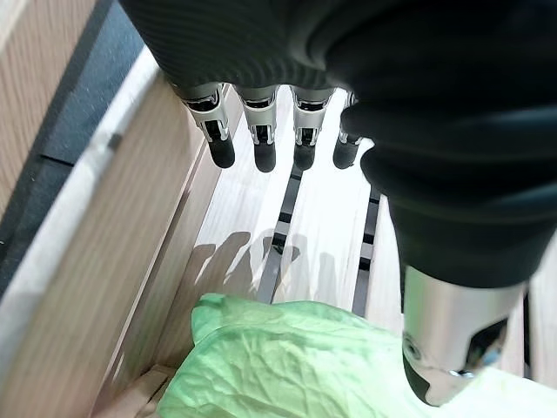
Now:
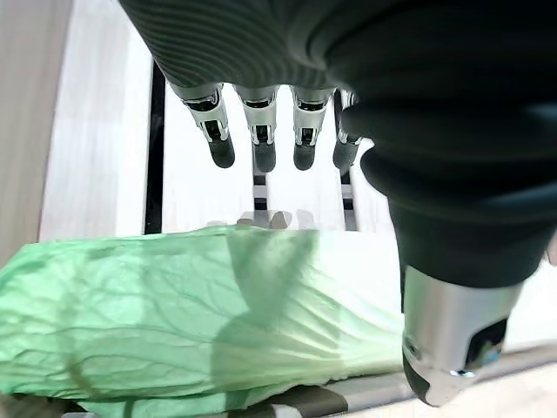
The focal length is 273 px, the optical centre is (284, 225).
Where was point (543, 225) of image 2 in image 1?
on the gripper
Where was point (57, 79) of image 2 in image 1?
hidden
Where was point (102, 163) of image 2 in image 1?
[239, 216]
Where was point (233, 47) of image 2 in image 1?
on the gripper
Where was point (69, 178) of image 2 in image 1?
[213, 222]
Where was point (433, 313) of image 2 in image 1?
on the gripper
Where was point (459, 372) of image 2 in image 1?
on the gripper
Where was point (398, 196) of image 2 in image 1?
on the gripper
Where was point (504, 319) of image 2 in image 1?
on the gripper
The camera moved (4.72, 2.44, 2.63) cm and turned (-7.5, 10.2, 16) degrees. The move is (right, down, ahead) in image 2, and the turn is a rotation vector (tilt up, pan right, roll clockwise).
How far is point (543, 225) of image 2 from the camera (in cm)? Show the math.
Match in image 1: it moves with the camera, so can't triangulate
Depth by eye ~ 5.4 cm
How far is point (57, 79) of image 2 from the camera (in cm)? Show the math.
Match in image 1: hidden, so can't triangulate
Depth by eye ~ 20.0 cm
